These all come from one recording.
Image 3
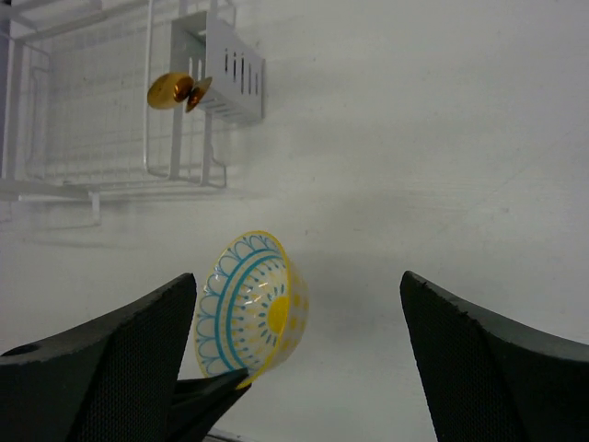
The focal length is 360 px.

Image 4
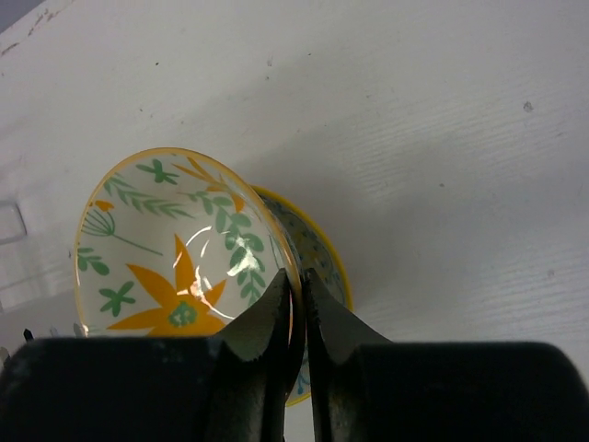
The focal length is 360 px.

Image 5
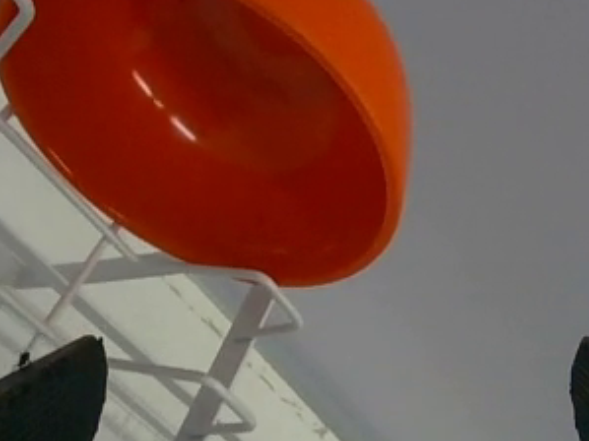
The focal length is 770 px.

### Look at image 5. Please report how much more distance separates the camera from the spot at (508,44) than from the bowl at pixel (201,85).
The front-to-back separation from the bowl at pixel (201,85) back to the spot at (508,44) is 11.6 centimetres.

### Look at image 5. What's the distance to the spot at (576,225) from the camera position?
The picture puts the spot at (576,225) at a depth of 40.6 centimetres.

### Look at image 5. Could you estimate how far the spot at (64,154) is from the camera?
The camera depth at the spot at (64,154) is 22.3 centimetres.

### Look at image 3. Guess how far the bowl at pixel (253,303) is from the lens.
The distance from the camera to the bowl at pixel (253,303) comes out to 31.2 centimetres.

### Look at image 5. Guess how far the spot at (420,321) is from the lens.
From the lens, the spot at (420,321) is about 53.1 centimetres away.

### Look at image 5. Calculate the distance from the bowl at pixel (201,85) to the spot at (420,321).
As the crow flies, the bowl at pixel (201,85) to the spot at (420,321) is 34.4 centimetres.

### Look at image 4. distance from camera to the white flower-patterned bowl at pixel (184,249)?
From the lens, the white flower-patterned bowl at pixel (184,249) is about 19.4 centimetres away.

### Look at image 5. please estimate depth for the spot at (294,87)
The distance from the camera to the spot at (294,87) is 21.9 centimetres.

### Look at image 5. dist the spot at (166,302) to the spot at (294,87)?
The straight-line distance between the spot at (166,302) and the spot at (294,87) is 35.2 centimetres.

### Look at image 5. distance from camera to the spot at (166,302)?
The distance from the camera to the spot at (166,302) is 54.6 centimetres.

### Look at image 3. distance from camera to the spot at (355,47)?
The spot at (355,47) is at a depth of 42.7 centimetres.

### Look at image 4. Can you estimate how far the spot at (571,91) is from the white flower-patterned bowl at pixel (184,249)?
Straight-line distance, the white flower-patterned bowl at pixel (184,249) to the spot at (571,91): 20.7 centimetres.

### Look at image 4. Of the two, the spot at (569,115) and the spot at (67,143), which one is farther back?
Of the spot at (569,115) and the spot at (67,143), the one farther from the camera is the spot at (67,143).

